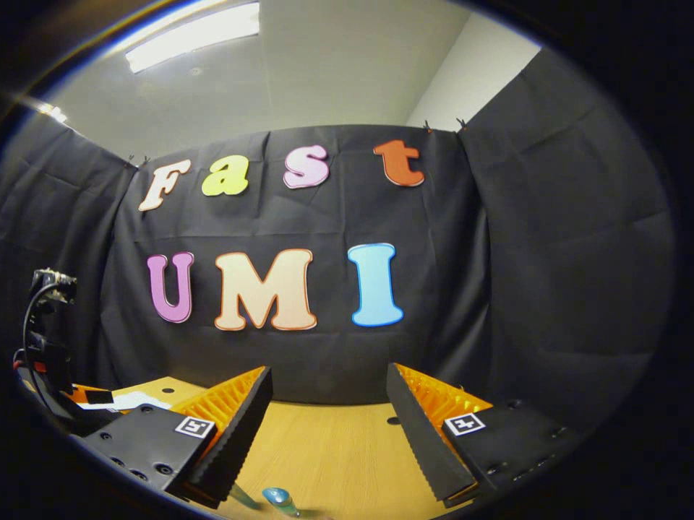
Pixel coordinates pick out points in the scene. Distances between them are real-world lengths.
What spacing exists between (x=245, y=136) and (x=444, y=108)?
158.7cm

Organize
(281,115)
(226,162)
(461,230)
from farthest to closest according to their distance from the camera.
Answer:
1. (281,115)
2. (226,162)
3. (461,230)

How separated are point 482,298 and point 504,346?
24.4cm

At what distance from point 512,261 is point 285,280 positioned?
2.826ft

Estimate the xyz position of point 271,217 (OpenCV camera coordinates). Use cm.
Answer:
(-30.6, -20.2, 89.4)

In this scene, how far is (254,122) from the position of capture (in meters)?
2.129

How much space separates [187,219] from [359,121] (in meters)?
2.415

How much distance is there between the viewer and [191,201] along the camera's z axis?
0.881m

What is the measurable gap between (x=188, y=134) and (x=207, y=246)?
8.408ft

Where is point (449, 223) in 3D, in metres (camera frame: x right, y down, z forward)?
(0.413, -0.167, 0.857)

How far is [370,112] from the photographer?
2.144 meters

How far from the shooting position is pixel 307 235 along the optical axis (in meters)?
0.868

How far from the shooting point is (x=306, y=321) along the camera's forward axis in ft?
2.588

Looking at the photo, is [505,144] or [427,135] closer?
[505,144]

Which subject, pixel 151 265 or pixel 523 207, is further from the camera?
pixel 151 265

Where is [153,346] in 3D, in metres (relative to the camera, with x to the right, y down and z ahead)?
(-0.870, 0.442, 0.700)

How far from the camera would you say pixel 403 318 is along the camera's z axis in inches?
30.84

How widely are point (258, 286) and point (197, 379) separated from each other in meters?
0.555

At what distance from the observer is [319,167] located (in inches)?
37.70

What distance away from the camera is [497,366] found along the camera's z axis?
0.693 m

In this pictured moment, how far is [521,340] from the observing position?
0.611 metres

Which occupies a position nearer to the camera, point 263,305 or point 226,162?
point 263,305

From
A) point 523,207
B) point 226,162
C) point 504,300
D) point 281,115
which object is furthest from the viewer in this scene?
point 281,115
